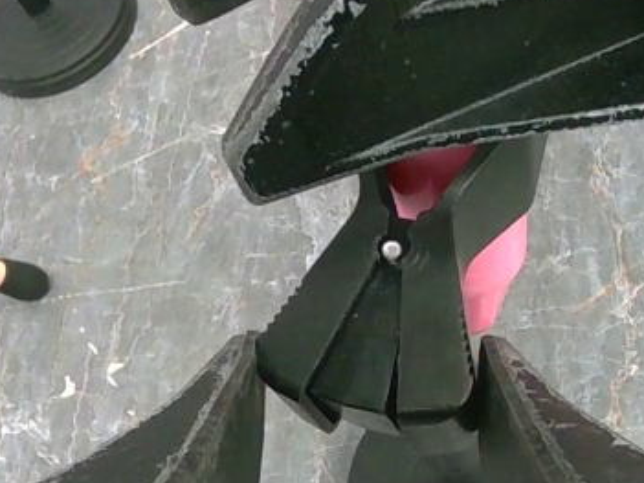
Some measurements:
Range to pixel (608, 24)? 115 mm.
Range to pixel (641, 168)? 381 mm.
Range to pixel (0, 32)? 510 mm.
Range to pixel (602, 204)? 377 mm.
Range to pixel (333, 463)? 87 mm.
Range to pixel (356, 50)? 105 mm.
